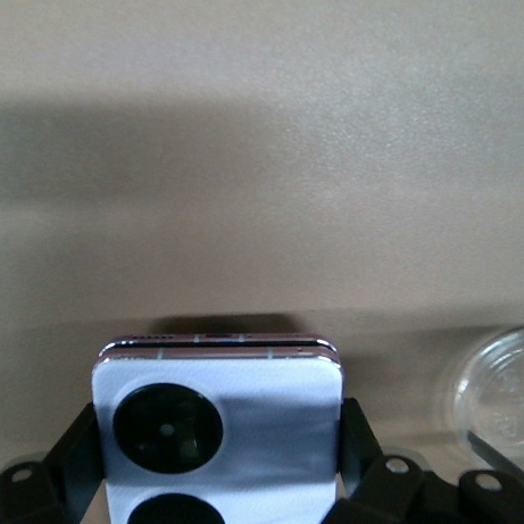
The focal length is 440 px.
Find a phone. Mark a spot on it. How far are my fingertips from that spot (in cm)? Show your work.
Where the fingertips would meet: pixel (222, 413), depth ≈ 16.4 cm
Phone: pixel (219, 424), depth ≈ 12.5 cm
Ahead = object depth − fingertip depth = 12.5 − 16.4 = -3.9 cm
Right of the fingertips ≈ 0.2 cm
Down from the fingertips ≈ -1.1 cm
Total distance = √(ahead² + right² + down²) = √((-3.9)² + 0.2² + (-1.1)²) = 4.1 cm
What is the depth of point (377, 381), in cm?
16.1
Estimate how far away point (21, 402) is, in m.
0.153
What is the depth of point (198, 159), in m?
0.138
